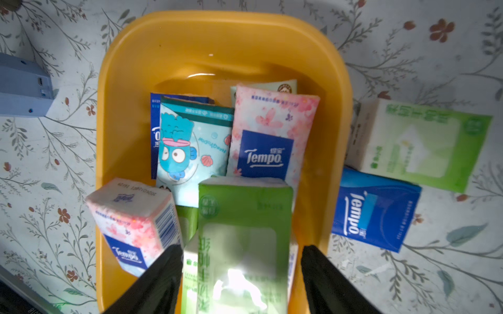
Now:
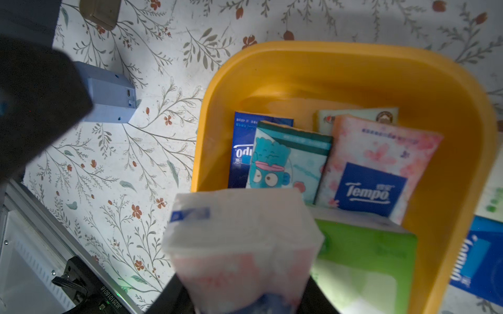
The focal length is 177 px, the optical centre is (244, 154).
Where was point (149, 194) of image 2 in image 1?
[77, 194]
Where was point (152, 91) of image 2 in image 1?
[71, 79]
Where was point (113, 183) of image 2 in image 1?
[34, 187]
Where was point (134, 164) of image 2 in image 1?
[57, 162]
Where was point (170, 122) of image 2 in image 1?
[93, 112]
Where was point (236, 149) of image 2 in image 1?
[154, 132]
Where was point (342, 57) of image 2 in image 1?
[221, 24]
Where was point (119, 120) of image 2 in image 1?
[31, 113]
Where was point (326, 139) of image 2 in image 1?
[226, 110]
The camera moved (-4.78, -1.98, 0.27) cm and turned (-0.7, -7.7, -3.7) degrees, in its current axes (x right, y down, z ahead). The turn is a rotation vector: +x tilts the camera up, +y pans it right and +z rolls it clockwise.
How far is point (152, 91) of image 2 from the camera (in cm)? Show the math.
Same point in image 1: (71, 79)
Lens distortion: small
With the camera's turn undone = (71, 79) rotated by (0.7, 7.7, 3.7) degrees = (116, 75)
Disparity in x = 116 − 152 = -36 px
Pixels from centre = 116 − 244 = -128 px
Depth = (focal length × move right − pixels from centre × move ahead) / disparity = (177 × (-4.78) − (-128) × 0.27) / (-36) = (-846.06 − (-34.56)) / (-36) = -811.5 / (-36) = 22.5 cm
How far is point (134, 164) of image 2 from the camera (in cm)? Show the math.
Same point in image 1: (57, 162)
Lens distortion: small
With the camera's turn undone = (57, 162) rotated by (0.7, 7.7, 3.7) degrees = (101, 149)
Disparity in x = 101 − 134 = -33 px
Pixels from centre = 101 − 244 = -143 px
Depth = (focal length × move right − pixels from centre × move ahead) / disparity = (177 × (-4.78) − (-143) × 0.27) / (-33) = (-846.06 − (-38.61)) / (-33) = -807.45 / (-33) = 24.5 cm
